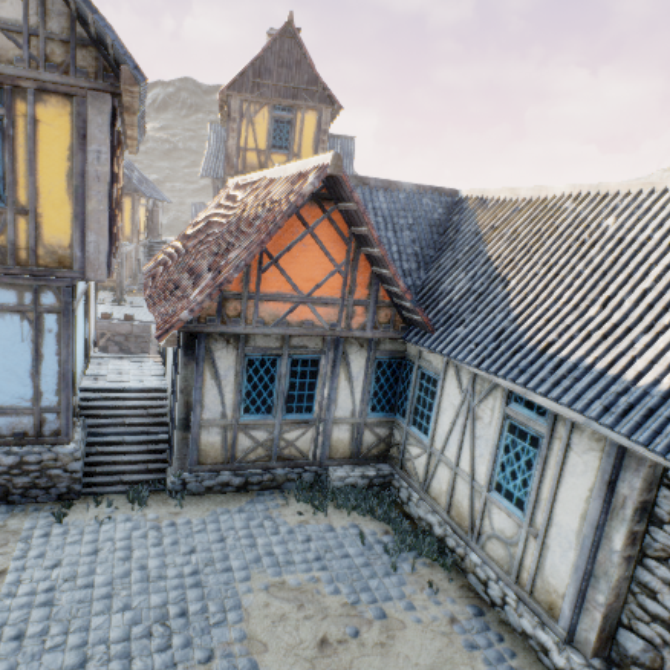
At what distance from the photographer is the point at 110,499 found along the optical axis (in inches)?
341

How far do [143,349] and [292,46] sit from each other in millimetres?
14320

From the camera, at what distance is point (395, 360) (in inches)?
408

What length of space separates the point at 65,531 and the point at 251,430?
3620 millimetres

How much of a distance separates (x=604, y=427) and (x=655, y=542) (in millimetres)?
1512

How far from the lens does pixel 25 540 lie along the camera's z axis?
7.27 metres

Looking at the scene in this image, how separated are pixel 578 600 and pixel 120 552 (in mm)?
6464

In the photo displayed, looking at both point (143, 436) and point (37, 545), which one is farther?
point (143, 436)

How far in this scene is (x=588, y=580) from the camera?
6500 mm

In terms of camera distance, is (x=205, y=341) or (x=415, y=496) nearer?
(x=205, y=341)

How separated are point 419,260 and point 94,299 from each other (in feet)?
28.4

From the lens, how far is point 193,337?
28.3 ft

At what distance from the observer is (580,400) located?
6.23m

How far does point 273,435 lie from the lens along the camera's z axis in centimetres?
972

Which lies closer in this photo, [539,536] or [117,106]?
[539,536]

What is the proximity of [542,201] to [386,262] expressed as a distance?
11.8 ft

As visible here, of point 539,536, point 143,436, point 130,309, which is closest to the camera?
point 539,536

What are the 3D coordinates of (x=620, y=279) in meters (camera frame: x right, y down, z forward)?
(3.85, -0.77, 7.15)

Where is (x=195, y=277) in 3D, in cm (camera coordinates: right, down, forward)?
(-274, -112, 925)

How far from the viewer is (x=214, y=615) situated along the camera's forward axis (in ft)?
21.5

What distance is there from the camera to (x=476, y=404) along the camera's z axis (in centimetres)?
834

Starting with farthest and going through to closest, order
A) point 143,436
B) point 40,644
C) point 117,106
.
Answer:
point 143,436
point 117,106
point 40,644

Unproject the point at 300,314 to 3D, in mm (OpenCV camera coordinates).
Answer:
(-652, -374, 8759)
